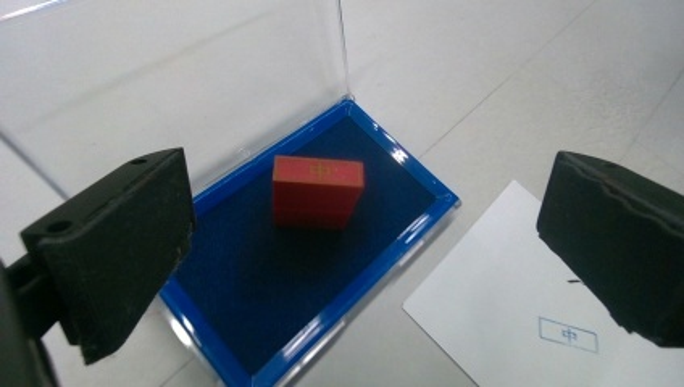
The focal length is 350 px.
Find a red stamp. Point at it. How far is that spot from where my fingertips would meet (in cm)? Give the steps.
Where the fingertips would meet: at (357, 178), depth ~ 10.8 cm
Red stamp: at (316, 192), depth ~ 13.1 cm
Ahead = object depth - fingertip depth = 13.1 - 10.8 = 2.3 cm
Right of the fingertips ~ -1.4 cm
Down from the fingertips ~ 0.4 cm
Distance = sqrt(ahead**2 + right**2 + down**2) = sqrt(2.3**2 + (-1.4)**2 + 0.4**2) = 2.7 cm
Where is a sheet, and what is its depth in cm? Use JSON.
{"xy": [517, 323], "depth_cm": 16.9}
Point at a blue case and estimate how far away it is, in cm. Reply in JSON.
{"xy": [420, 229], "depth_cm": 16.8}
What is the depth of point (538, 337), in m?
0.167
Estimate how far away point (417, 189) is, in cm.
17.9
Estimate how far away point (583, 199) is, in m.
0.076
